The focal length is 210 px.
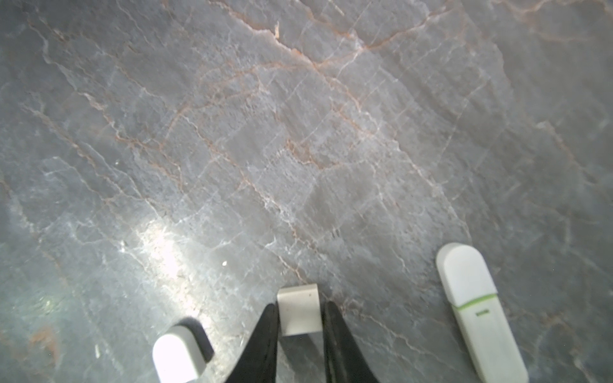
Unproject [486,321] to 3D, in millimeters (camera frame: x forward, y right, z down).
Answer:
(87, 76, 50)

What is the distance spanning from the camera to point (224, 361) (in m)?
0.098

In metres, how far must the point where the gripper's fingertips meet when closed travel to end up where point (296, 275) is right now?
0.015

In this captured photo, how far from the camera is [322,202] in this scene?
10.0 centimetres

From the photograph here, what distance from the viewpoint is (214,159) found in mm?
103

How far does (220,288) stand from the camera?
0.100 metres

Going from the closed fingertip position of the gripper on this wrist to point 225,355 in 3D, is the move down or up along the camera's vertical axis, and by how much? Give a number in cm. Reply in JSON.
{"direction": "down", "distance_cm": 2.0}

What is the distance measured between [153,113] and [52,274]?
88 millimetres

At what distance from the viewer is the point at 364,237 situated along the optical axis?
0.321ft

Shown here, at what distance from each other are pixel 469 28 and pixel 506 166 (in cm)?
6.2

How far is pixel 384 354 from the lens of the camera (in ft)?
0.312

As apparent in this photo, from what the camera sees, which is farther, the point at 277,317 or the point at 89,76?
the point at 89,76

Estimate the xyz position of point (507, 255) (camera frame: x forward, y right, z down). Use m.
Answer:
(0.095, 0.092, 0.027)

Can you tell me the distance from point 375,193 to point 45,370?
17.4 centimetres

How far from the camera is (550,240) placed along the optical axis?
94 mm

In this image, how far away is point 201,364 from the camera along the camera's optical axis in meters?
0.095

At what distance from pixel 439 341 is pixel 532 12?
147 mm

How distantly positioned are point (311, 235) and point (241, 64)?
0.275 ft

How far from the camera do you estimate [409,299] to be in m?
0.096

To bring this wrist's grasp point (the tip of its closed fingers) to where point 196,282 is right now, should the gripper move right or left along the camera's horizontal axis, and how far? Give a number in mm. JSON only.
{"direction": "left", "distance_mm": 49}

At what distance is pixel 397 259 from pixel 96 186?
14.8 cm

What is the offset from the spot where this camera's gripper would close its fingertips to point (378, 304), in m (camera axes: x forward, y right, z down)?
(0.001, 0.034, -0.003)

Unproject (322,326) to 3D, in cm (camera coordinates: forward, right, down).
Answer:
(9.2, 1.0, 5.5)

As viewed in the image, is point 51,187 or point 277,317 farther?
point 51,187
